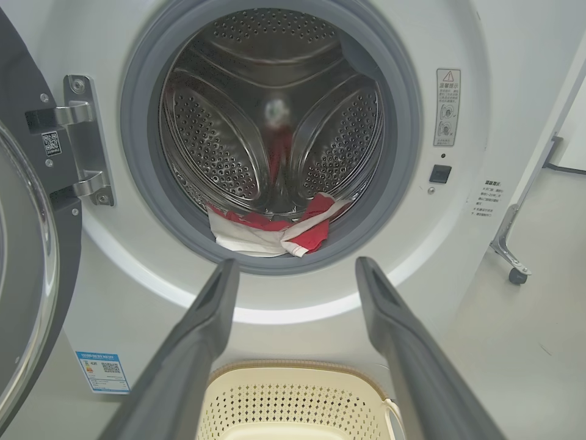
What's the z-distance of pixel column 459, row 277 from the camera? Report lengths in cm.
39.4 centimetres

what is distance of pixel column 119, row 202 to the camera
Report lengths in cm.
34.3 centimetres

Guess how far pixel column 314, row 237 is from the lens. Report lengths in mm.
383 millimetres

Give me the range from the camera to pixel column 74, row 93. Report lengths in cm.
28.6 centimetres

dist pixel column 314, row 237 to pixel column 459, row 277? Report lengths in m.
0.202 metres

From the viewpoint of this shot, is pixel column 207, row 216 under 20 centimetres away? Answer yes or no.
no

